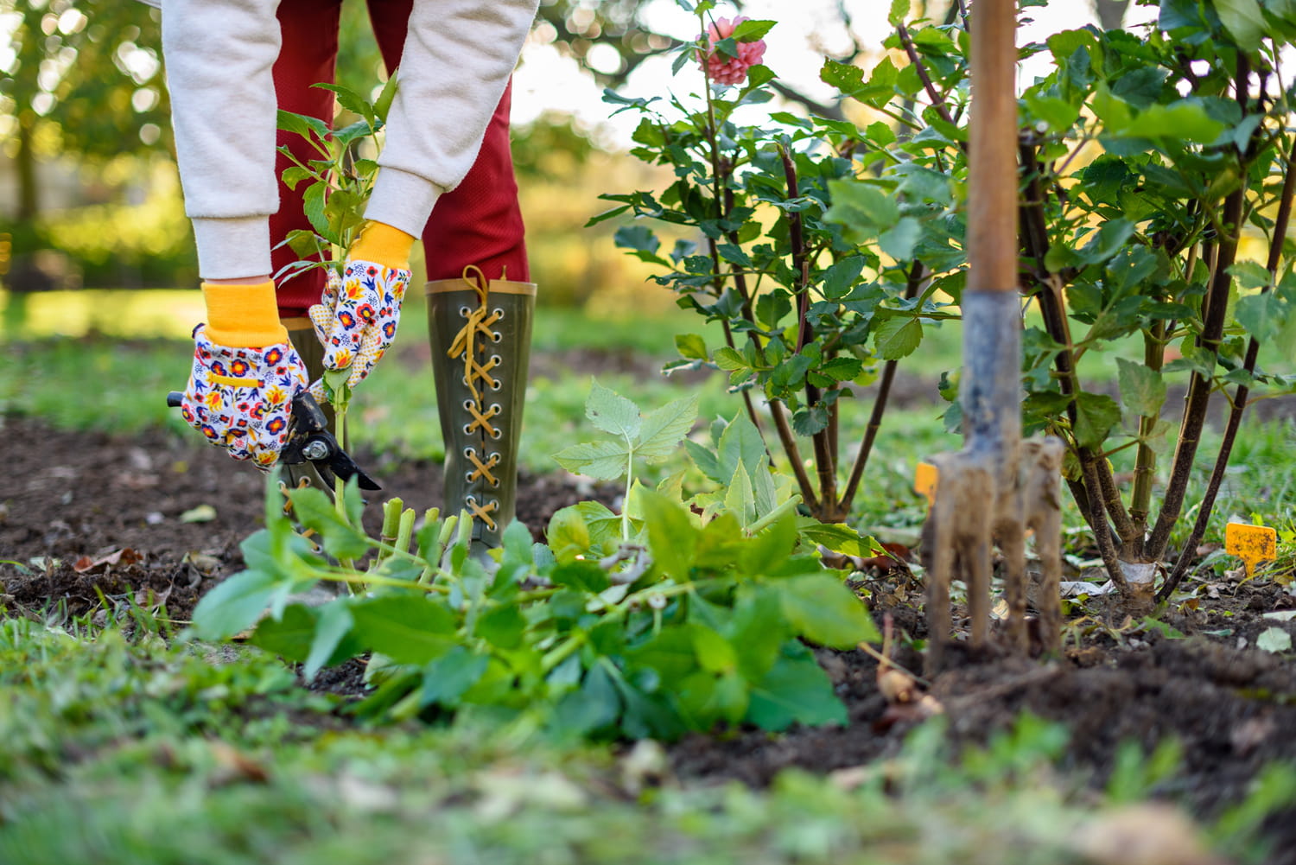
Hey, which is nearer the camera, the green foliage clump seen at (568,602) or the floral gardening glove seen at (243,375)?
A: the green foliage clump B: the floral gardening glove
A
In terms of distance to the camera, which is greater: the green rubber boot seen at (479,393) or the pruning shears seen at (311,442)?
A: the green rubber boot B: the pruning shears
A
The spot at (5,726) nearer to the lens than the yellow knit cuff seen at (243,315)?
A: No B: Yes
B
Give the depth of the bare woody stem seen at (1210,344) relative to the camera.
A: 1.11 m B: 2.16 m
A
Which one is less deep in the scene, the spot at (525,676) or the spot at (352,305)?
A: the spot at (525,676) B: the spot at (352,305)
A
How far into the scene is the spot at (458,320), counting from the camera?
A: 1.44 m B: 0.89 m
A
